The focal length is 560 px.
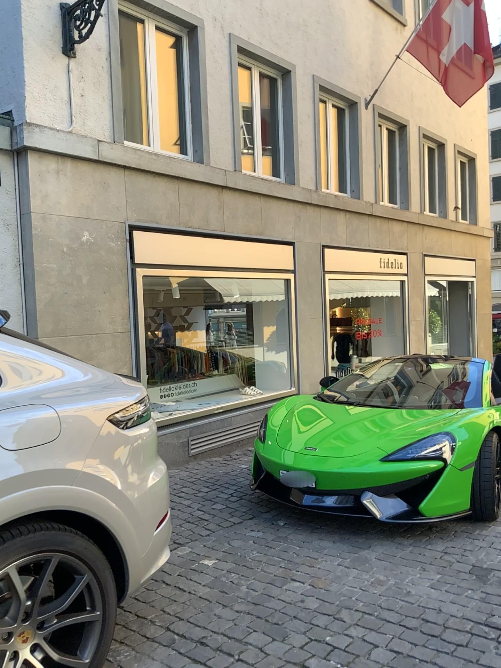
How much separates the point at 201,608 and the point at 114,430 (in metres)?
1.11

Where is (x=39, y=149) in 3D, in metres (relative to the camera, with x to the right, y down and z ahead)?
(-1.69, -1.43, 4.47)

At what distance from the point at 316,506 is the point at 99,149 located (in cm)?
343

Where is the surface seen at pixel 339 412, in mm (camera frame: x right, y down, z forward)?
(736, 701, 4559)

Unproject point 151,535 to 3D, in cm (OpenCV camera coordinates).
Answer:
(-43, 91, 244)

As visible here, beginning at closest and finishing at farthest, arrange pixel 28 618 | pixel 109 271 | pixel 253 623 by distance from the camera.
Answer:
1. pixel 28 618
2. pixel 253 623
3. pixel 109 271

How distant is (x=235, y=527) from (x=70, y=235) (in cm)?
272

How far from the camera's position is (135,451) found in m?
2.36

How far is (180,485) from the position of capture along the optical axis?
15.9 feet

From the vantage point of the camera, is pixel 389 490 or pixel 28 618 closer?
pixel 28 618

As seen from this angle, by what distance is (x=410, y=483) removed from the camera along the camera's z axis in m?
3.75

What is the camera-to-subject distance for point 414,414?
14.0ft

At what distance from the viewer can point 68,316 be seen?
470 cm

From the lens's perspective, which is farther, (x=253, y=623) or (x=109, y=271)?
(x=109, y=271)

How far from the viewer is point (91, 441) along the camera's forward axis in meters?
2.17

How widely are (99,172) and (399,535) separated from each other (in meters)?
3.74

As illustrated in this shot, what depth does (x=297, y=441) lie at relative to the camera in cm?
414

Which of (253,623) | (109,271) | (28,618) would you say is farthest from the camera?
(109,271)

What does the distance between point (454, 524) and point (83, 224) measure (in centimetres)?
372

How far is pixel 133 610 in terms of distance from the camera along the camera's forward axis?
274 centimetres

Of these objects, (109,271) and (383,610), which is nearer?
(383,610)

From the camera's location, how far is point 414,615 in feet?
8.57

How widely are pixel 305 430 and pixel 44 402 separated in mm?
2522
